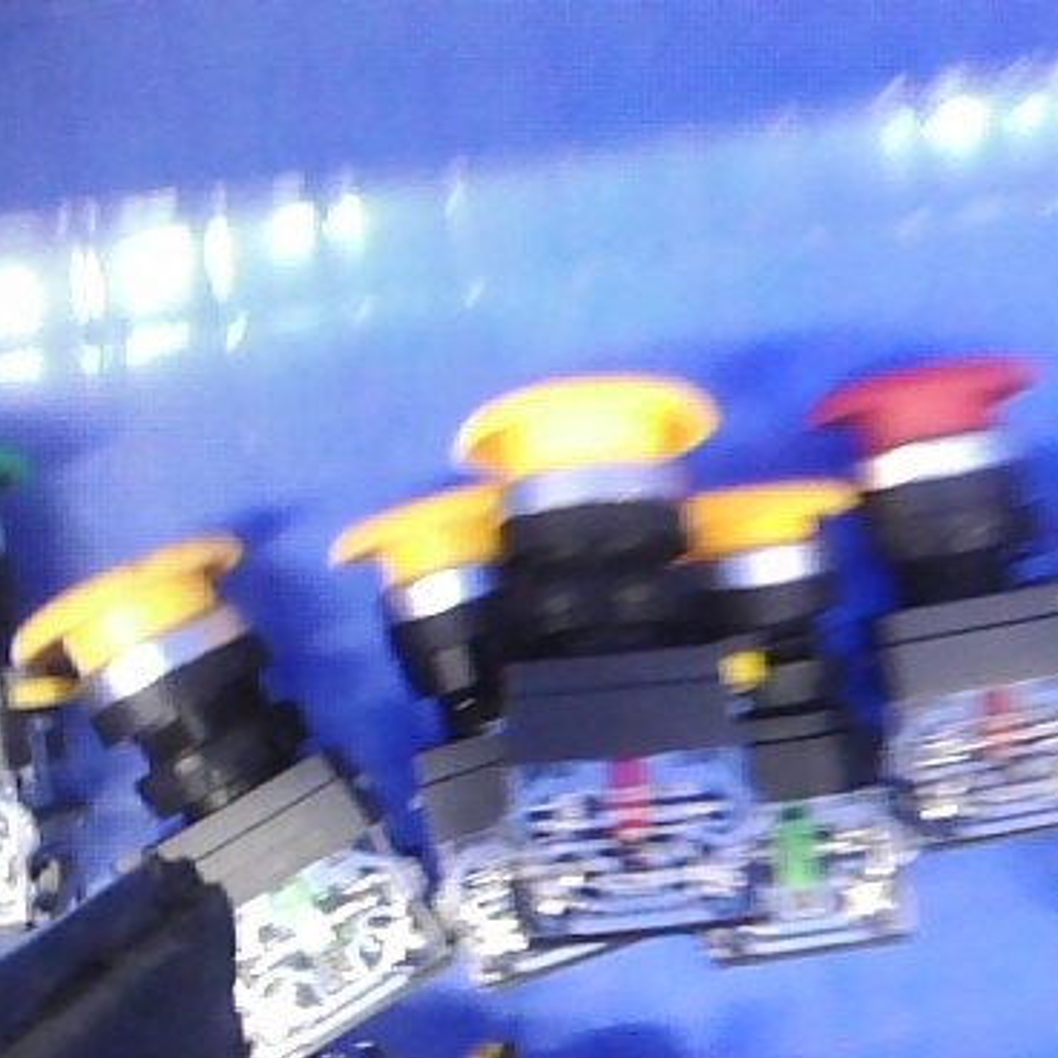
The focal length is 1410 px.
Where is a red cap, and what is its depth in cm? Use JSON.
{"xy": [892, 409], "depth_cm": 22.5}
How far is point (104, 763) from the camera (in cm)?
23.3
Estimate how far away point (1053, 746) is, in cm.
22.3
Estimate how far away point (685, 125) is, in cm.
25.5
